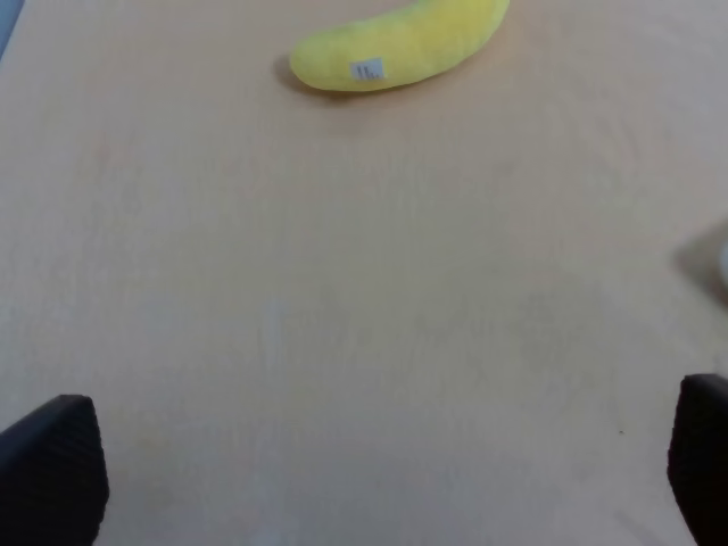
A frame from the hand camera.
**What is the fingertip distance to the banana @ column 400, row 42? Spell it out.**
fifteen inches

